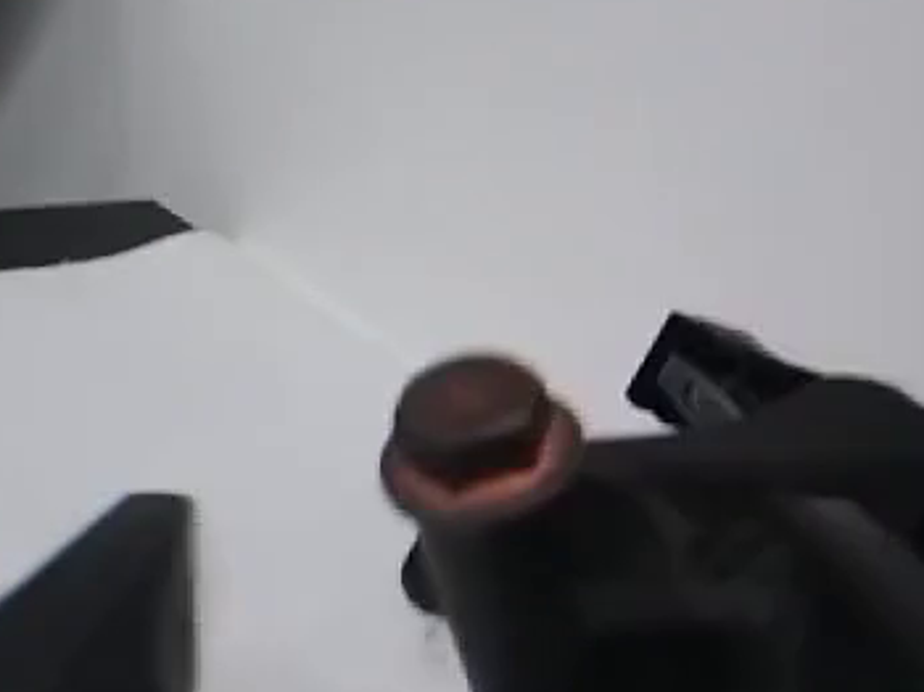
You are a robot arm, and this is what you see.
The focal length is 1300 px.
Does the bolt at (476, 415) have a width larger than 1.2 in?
Nope
